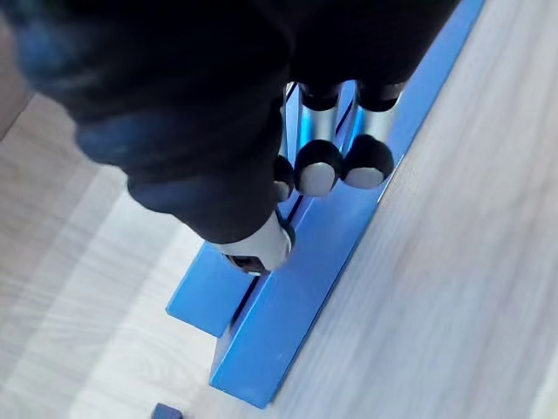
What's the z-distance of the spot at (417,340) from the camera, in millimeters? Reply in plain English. In this image, the depth of the spot at (417,340) is roughly 120 mm.
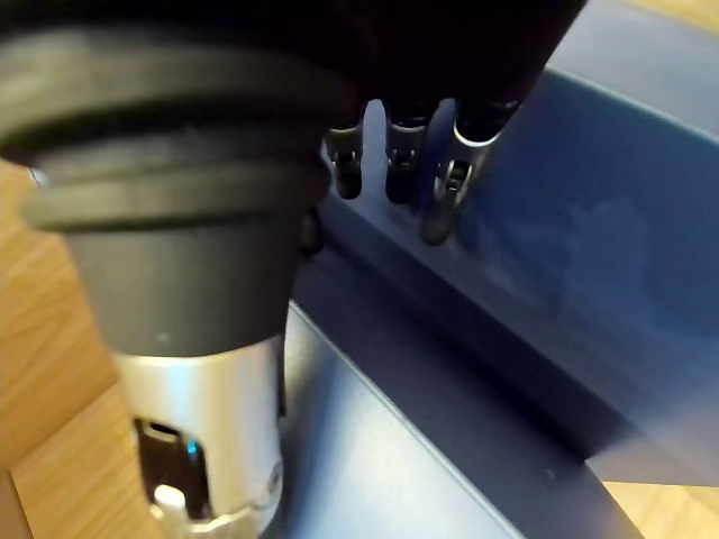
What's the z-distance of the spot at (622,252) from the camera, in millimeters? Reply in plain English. In this image, the depth of the spot at (622,252) is roughly 102 mm.
